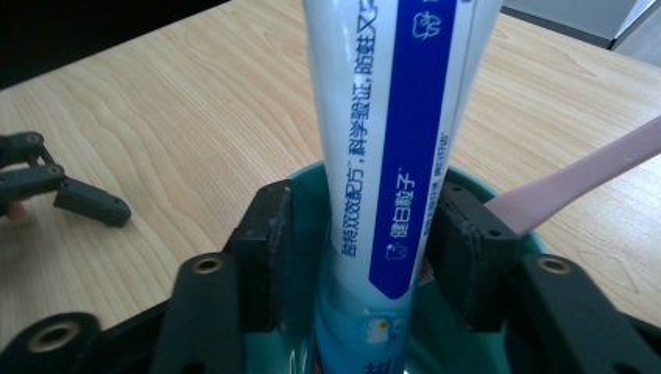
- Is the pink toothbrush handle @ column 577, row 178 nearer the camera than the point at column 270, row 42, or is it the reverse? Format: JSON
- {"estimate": "pink toothbrush handle @ column 577, row 178"}
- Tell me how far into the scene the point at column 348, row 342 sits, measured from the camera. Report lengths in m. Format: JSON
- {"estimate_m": 0.080}
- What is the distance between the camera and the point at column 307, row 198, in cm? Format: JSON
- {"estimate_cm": 10.2}
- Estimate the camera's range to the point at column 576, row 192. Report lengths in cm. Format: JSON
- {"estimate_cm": 7.7}
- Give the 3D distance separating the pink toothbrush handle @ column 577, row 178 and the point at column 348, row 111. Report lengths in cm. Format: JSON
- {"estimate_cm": 5.6}
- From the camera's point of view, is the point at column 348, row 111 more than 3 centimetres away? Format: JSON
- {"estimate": true}
